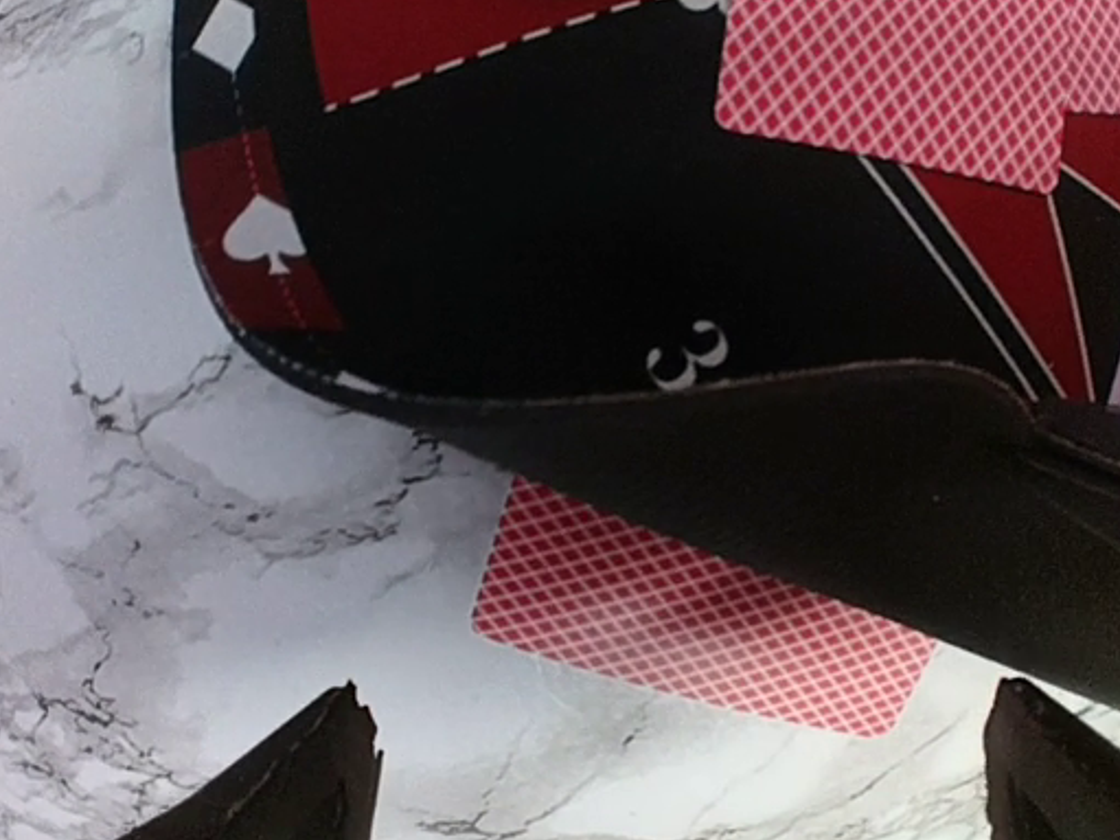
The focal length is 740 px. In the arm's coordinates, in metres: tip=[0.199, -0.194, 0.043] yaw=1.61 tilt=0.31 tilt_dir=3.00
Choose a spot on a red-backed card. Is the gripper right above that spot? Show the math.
Red-backed card: pixel (586, 588)
Spot straight below the gripper: (667, 615)
Offset right in the image ≈ -0.015 m
Offset up in the image ≈ 0.006 m
Image right, in the arm's axes = (cos(yaw), sin(yaw)) = (cos(1.61), sin(1.61)) = (-0.039, 0.999)
Image up, in the arm's axes = (-sin(yaw), cos(yaw)) = (-0.999, -0.039)
Move = offset right * image right + offset up * image up = -0.015 * (-0.039, 0.999) + 0.006 * (-0.999, -0.039) = (-0.005, -0.015) m
Target = tip + move = (0.199, -0.194) + (-0.005, -0.015) = (0.194, -0.209) m
Length of the move = sqrt((-0.005)^2 + (-0.015)^2) = 0.016 m
Lined up (within 0.02 m)? 0.016 < 0.02, so yes
